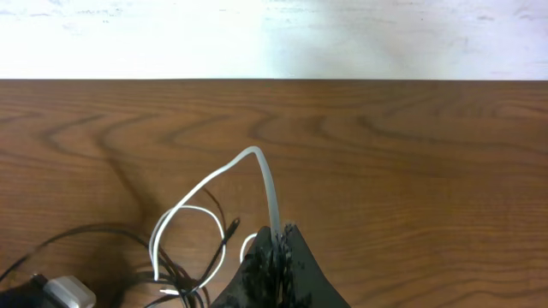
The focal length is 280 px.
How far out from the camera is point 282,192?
403 millimetres

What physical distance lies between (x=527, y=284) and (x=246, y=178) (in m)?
0.394

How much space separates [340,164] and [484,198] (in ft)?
0.676

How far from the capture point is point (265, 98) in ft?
1.474

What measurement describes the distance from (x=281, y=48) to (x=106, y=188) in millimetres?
330

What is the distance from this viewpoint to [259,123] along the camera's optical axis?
17.19 inches

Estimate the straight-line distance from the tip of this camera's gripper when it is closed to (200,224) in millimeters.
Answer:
322

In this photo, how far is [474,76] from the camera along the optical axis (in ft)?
1.442

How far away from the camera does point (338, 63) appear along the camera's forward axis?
420 millimetres

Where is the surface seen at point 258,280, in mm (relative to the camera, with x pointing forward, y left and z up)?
(66, 3, -30)

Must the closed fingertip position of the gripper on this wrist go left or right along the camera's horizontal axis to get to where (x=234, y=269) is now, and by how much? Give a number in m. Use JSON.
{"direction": "left", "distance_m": 0.050}

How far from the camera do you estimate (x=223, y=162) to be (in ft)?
1.378

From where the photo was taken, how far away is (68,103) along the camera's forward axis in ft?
1.508

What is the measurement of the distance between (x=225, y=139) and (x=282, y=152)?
0.090m

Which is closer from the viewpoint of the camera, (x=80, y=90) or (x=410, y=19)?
(x=410, y=19)

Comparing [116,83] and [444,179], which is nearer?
[444,179]

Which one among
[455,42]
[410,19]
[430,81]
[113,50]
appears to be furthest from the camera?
[430,81]

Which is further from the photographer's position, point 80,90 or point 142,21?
point 80,90

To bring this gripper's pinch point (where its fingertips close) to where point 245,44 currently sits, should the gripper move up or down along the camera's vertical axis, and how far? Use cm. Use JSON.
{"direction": "up", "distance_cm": 18.4}

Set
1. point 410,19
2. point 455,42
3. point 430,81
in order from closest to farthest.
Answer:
point 410,19 → point 455,42 → point 430,81

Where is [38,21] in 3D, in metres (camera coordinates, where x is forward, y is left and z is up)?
(0.348, 0.295, 0.166)

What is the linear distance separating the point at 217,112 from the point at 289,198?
7.00 inches

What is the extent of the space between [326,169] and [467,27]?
25.3 centimetres

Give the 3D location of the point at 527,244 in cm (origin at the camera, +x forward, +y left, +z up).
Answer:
(37.0, -34.3, -12.3)

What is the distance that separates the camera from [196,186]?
41.1 centimetres

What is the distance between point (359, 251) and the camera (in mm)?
375

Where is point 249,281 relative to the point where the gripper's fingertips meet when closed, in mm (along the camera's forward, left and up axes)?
(-32, 5, 6)
